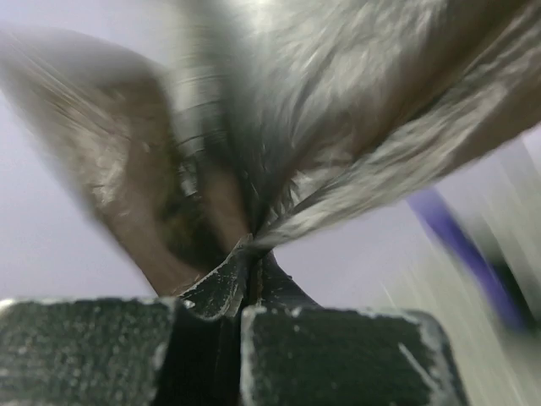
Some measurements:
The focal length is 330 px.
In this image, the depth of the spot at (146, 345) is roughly 31 millimetres.
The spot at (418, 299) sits 703 millimetres from the camera.
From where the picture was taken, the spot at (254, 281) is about 94 millimetres away.
